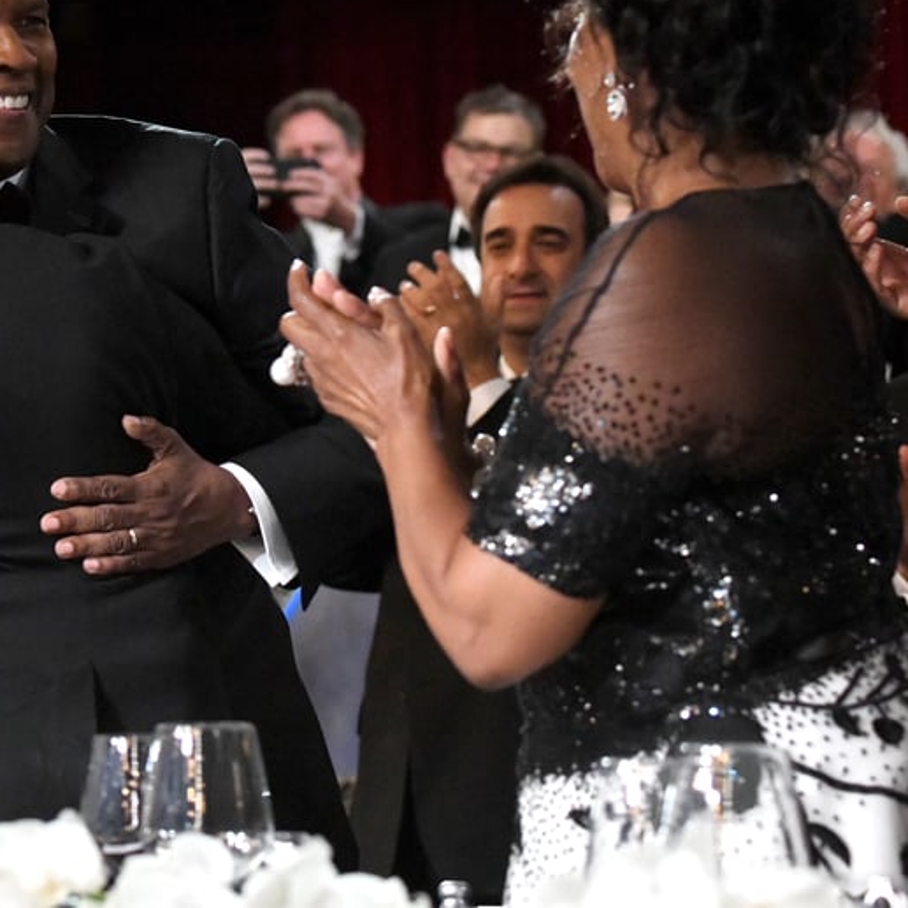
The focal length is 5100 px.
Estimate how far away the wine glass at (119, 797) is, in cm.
306.2
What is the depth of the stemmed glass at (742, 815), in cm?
258.8
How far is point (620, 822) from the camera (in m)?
2.621
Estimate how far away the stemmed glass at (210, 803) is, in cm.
303.3
